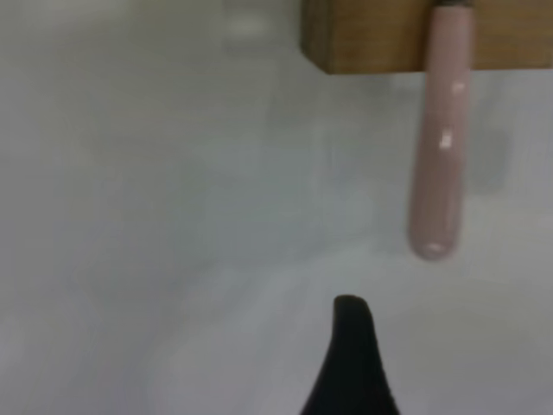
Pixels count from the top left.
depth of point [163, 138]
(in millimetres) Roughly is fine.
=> 175 mm.
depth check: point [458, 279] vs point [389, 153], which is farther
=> Point [458, 279] is more distant.
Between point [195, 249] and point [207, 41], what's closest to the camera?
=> The closer one is point [207, 41].
